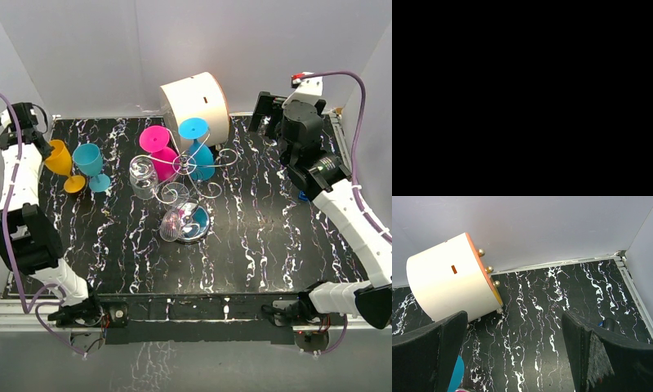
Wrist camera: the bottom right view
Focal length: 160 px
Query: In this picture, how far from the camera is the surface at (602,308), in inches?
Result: 20.8 inches.
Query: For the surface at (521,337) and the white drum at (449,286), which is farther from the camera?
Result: The surface at (521,337).
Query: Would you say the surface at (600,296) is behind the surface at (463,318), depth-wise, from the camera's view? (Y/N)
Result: Y.
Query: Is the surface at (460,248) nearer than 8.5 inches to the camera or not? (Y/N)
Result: N.
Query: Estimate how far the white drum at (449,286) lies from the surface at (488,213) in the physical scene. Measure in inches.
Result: 10.4 inches.
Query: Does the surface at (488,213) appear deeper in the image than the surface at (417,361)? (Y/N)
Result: Y.
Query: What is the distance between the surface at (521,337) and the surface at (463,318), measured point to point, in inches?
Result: 15.6 inches.
